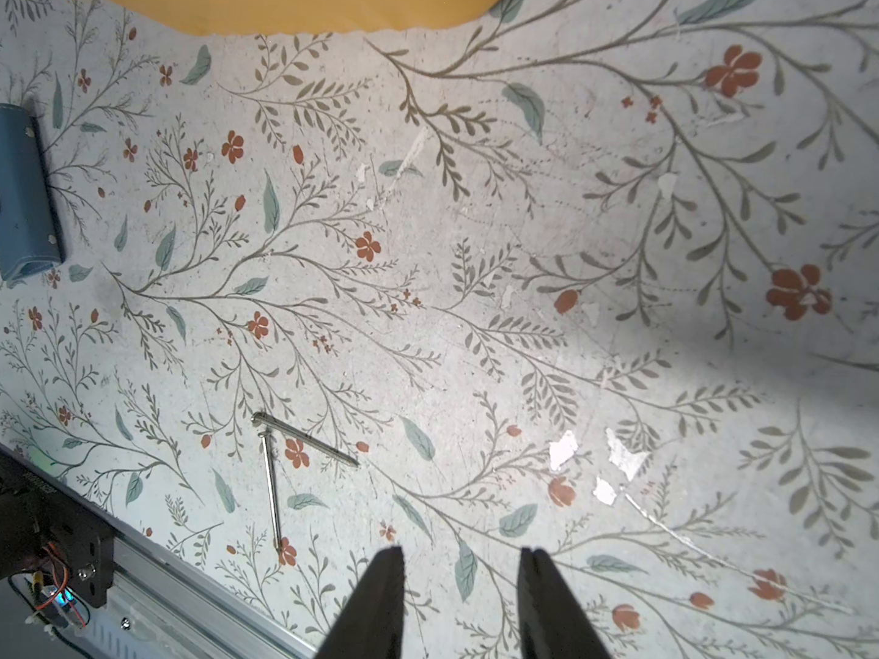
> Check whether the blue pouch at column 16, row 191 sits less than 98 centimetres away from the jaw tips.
yes
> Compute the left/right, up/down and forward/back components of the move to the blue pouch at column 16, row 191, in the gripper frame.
left: 32.4 centimetres, then up: 4.3 centimetres, then forward: 24.0 centimetres
